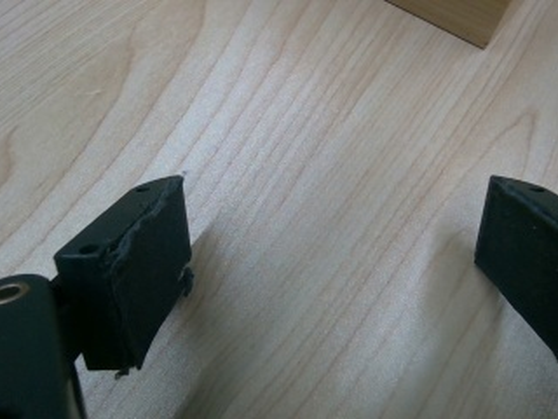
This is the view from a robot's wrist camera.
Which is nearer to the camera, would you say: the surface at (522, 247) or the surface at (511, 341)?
surface at (522, 247)
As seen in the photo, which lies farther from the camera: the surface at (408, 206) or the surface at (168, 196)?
surface at (408, 206)
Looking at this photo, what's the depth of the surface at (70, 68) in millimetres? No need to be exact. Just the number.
134
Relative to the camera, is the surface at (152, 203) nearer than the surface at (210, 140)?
yes
